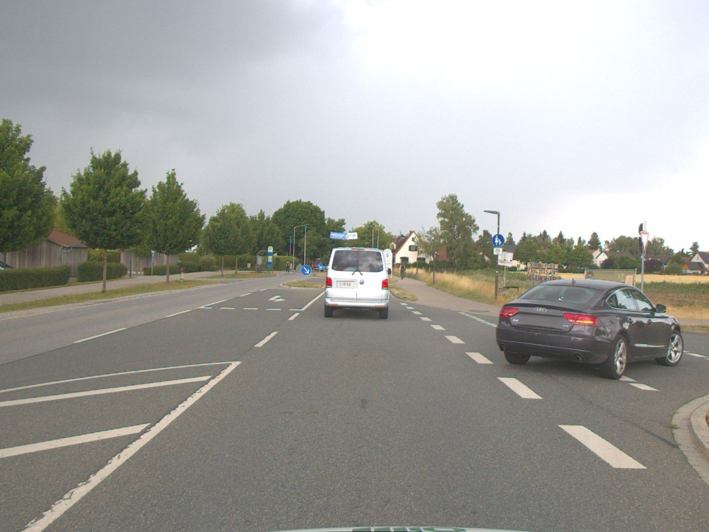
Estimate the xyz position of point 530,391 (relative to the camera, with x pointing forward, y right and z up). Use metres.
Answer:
(8.90, 2.20, -1.49)

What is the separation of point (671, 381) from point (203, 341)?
8.27 m

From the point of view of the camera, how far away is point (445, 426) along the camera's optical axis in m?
6.79

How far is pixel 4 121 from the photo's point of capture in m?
26.1

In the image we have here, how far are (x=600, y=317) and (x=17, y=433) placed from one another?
744 cm

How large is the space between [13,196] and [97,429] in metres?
21.1

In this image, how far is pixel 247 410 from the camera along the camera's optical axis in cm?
743

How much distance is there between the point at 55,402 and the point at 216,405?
177 cm

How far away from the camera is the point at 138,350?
40.2ft

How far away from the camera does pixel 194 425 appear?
22.1 feet

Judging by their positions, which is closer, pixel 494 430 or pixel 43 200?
pixel 494 430

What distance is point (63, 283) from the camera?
46527mm

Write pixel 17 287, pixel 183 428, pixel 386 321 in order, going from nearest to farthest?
pixel 183 428, pixel 386 321, pixel 17 287

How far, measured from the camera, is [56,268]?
45940 mm

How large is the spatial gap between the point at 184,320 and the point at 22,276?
26.5 m

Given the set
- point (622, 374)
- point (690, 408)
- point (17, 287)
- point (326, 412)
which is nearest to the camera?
point (326, 412)

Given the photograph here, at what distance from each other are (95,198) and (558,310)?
31.2 meters

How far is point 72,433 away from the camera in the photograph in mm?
6392

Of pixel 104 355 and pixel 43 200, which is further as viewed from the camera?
pixel 43 200

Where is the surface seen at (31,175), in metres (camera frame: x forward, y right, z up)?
(25.76, -11.50, 3.06)

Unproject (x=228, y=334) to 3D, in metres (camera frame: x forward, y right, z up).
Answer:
(14.99, -2.61, -1.37)

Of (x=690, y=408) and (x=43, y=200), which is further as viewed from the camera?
(x=43, y=200)

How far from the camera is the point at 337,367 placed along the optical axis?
10.5 meters
